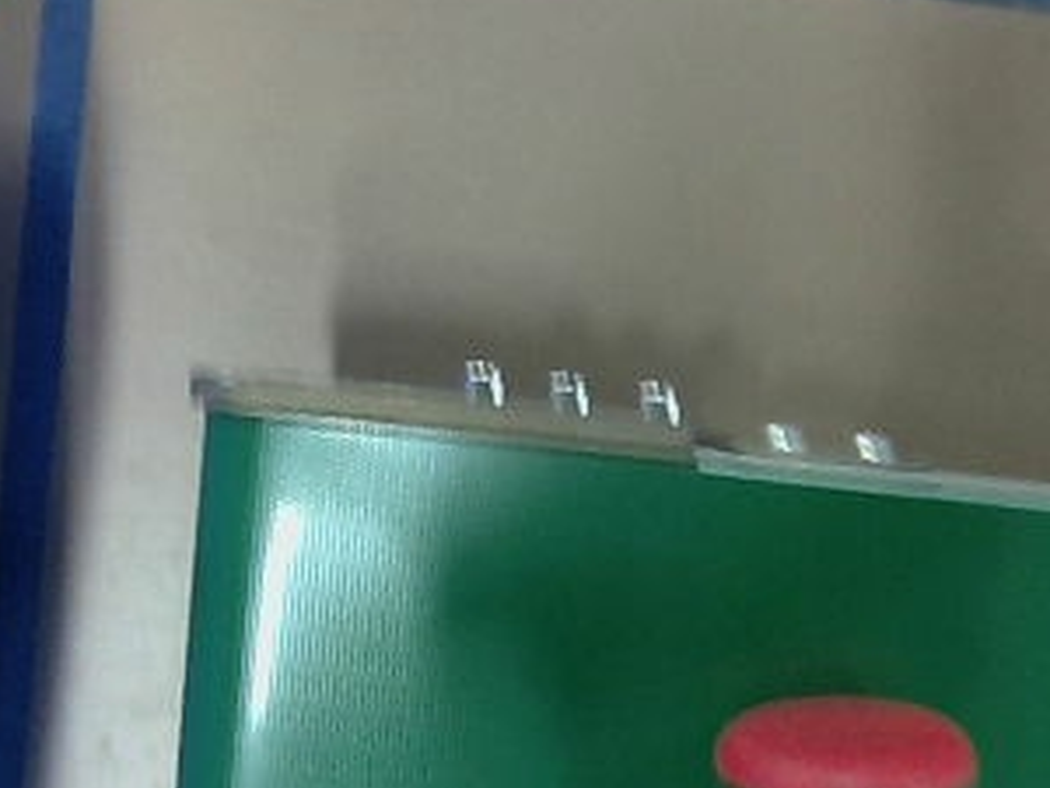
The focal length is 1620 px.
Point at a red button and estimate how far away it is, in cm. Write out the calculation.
Location: (838, 761)
Edges: (715, 761), (978, 761)
Size in pixels = 978 - 715 = 263 px
Real size: about 4.2 cm
Distance = focal length * real size / size in pixels = 1620 * 4.2 / 263 = 25.9 cm
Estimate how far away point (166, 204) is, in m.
0.32
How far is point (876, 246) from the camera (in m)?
0.33
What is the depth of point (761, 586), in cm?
26.4
